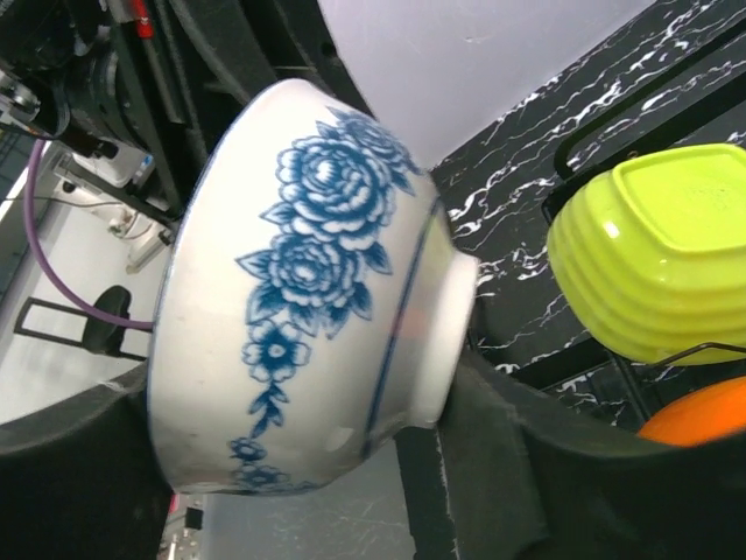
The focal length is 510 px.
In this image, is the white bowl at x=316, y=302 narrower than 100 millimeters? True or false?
True.
